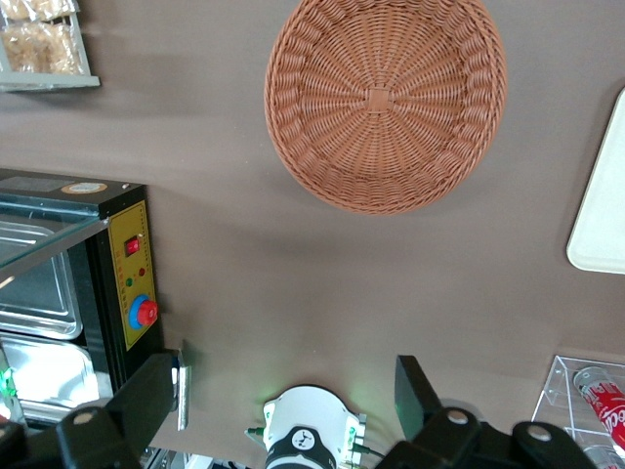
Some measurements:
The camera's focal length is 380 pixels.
1. The surface at (582, 372) is how far from the camera? Use inches.
24.2 inches
2. how far away is the surface at (431, 77) from the camera in this shot
Use inches.
19.0 inches
3. what depth is the surface at (607, 54) at
Use inches.
17.8 inches
4. Which one is farther, camera-wise: the surface at (423, 170) or the surface at (500, 454)?
The surface at (423, 170)
